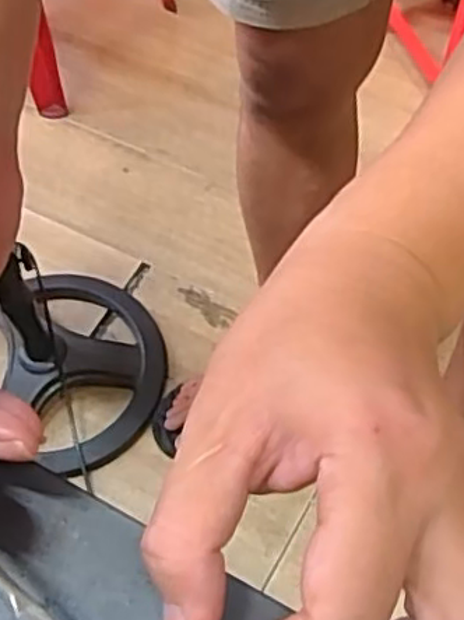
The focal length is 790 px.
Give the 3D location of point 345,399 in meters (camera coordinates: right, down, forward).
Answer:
(0.028, 0.023, 0.194)

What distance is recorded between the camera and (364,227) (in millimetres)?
254

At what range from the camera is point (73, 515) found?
0.235 m

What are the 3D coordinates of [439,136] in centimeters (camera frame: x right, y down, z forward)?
(6.5, -5.2, 26.3)

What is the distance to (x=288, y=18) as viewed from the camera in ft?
2.230

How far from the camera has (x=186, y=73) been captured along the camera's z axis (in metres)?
1.423

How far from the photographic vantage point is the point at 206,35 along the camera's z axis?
1491 millimetres

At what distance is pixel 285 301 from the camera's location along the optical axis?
0.771ft

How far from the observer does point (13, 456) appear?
21.8cm

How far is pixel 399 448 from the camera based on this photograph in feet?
0.610

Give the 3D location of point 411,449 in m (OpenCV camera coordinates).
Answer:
(0.043, 0.034, 0.187)

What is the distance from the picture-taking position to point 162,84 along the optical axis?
1.400 meters
